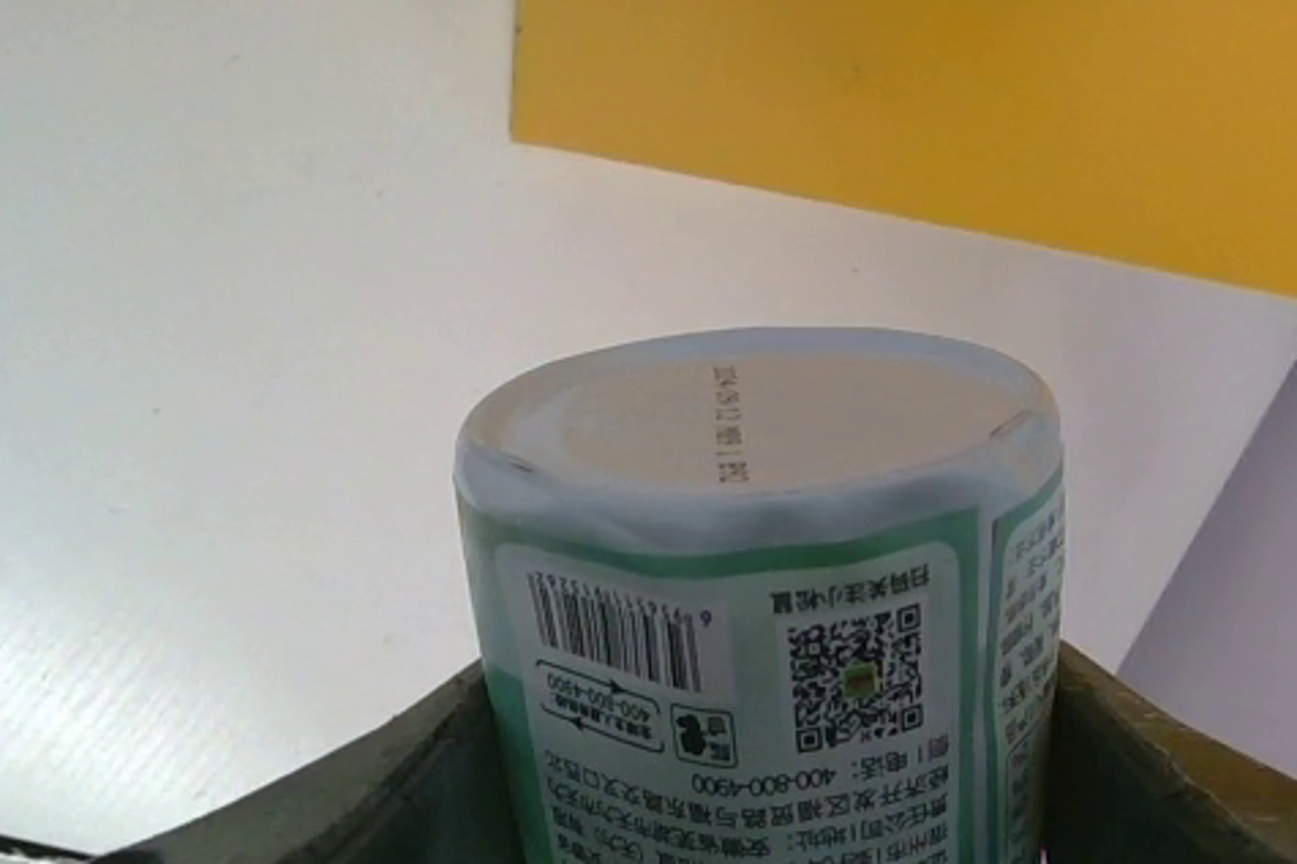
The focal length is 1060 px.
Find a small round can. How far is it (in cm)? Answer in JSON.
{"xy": [761, 549], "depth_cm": 8.8}
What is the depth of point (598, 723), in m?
0.10
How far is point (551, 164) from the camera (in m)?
0.36
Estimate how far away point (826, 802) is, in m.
0.10
